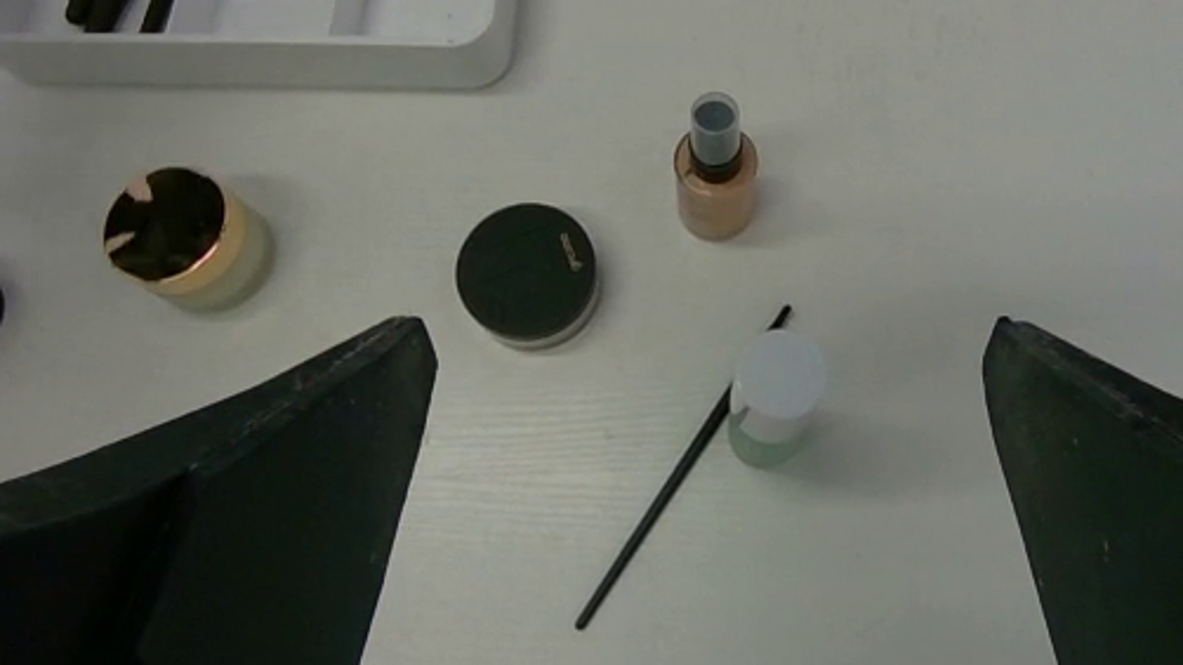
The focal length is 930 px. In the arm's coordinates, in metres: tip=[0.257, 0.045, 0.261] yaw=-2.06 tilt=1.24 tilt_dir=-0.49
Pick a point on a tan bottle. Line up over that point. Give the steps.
Tan bottle: pixel (717, 154)
Going straight down, the gripper lands at: (711, 494)
Offset right in the picture ≈ 0.003 m
Offset up in the picture ≈ 0.124 m
Picture right, in the arm's axes = (cos(yaw), sin(yaw)) = (cos(-2.06), sin(-2.06)) = (-0.470, -0.883)
Picture up, in the arm's axes = (-sin(yaw), cos(yaw)) = (0.883, -0.470)
Move = offset right · picture right + offset up · picture up = 0.003 · (-0.470, -0.883) + 0.124 · (0.883, -0.470) = (0.108, -0.061) m
Goal = tip + move = (0.257, 0.045) + (0.108, -0.061) = (0.365, -0.016) m
Distance to move = √(0.108² + (-0.061)²) = 0.124 m
Lined up before the move (within 0.02 m)? 0.124 ≥ 0.02, so no
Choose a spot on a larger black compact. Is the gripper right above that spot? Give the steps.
Larger black compact: pixel (529, 272)
Going straight down, the gripper lands at: (711, 494)
Offset right in the picture ≈ -0.081 m
Offset up in the picture ≈ 0.092 m
Picture right, in the arm's axes = (cos(yaw), sin(yaw)) = (cos(-2.06), sin(-2.06)) = (-0.470, -0.883)
Picture up, in the arm's axes = (-sin(yaw), cos(yaw)) = (0.883, -0.470)
Move = offset right · picture right + offset up · picture up = -0.081 · (-0.470, -0.883) + 0.092 · (0.883, -0.470) = (0.119, 0.028) m
Goal = tip + move = (0.257, 0.045) + (0.119, 0.028) = (0.376, 0.073) m
Distance to move = √(0.119² + 0.028²) = 0.122 m
Lined up (within 0.02 m)? 0.122 ≥ 0.02, so no
